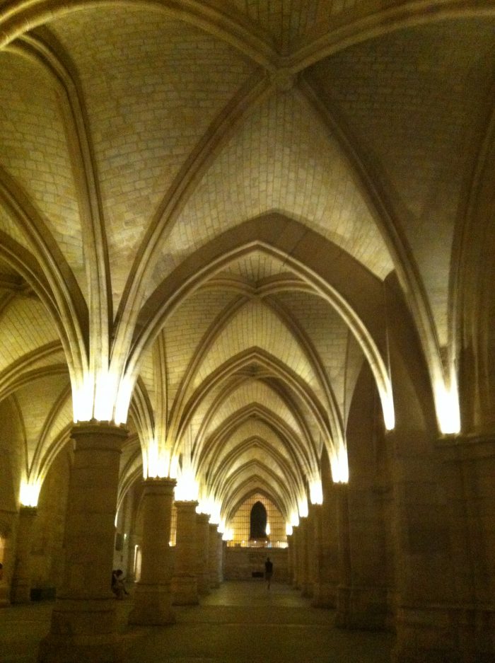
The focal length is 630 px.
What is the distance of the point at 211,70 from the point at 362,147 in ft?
9.21

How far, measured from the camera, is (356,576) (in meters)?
14.8

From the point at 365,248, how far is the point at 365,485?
6.50 m

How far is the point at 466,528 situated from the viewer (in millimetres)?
9266

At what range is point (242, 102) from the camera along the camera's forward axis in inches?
388

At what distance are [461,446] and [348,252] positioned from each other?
194 inches

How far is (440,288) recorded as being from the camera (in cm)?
1091

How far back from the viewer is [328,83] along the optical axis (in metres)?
9.73

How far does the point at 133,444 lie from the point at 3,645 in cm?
1846

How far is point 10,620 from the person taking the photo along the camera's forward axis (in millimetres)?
15172

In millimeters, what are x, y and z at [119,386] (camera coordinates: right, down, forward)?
(-2364, 1022, 11656)

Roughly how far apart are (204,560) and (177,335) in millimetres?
13550

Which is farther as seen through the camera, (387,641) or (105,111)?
(387,641)

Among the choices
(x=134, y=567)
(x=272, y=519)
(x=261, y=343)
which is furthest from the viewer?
(x=272, y=519)

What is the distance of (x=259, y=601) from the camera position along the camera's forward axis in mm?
22250

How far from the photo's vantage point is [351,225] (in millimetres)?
12289

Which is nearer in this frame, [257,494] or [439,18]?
[439,18]

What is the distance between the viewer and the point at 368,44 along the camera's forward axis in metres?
9.05

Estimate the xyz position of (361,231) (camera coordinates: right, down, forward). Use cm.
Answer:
(222, -196, 1226)

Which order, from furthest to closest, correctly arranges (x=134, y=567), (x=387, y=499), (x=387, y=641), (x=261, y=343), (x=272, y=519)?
(x=272, y=519) > (x=134, y=567) > (x=261, y=343) > (x=387, y=499) > (x=387, y=641)

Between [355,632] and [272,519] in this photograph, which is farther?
[272,519]

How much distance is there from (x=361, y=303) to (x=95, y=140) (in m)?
6.11

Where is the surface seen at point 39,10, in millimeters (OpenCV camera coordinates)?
(-2234, -3444, 6750)
